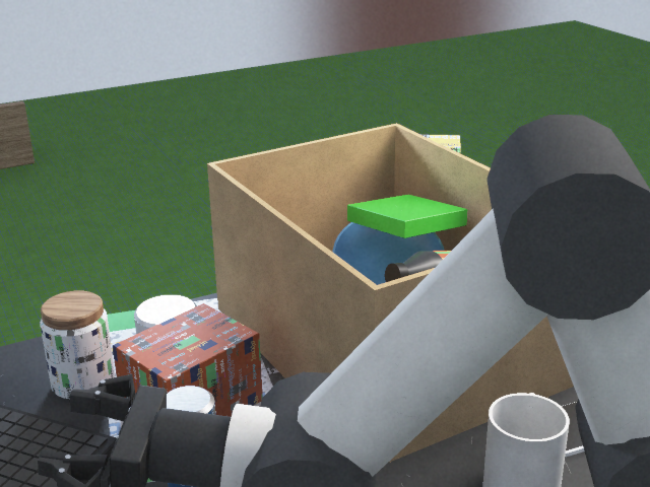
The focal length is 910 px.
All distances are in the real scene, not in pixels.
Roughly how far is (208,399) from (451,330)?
31.0 centimetres

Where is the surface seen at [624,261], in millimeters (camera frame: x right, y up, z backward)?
(196, -12, -598)

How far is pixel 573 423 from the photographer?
1.034 metres

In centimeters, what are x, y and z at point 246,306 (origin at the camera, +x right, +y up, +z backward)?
(-10.3, -8.3, -119.3)

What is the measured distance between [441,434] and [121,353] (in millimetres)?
369

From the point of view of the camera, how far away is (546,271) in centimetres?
60.5

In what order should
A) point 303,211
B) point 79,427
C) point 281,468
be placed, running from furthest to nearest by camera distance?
point 303,211 > point 79,427 > point 281,468

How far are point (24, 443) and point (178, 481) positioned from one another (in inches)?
12.78

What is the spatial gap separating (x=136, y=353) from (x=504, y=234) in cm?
54.5

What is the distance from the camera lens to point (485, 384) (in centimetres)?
102.3

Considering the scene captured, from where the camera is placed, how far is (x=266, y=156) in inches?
48.33

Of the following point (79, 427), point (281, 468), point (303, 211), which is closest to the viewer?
point (281, 468)

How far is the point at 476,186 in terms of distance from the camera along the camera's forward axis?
1.186 meters

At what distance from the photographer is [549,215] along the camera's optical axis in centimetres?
58.7

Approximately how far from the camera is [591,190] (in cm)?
57.7

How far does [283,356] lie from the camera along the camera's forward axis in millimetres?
1122

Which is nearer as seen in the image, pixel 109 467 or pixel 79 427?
pixel 109 467

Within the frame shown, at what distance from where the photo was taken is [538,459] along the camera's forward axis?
882 millimetres

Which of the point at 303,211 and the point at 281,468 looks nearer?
the point at 281,468

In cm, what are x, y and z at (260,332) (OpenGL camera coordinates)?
(-8.3, -11.4, -117.1)

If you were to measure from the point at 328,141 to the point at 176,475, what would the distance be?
0.633m

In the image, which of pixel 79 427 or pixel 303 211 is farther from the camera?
pixel 303 211

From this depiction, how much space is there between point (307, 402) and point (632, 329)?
26.1cm
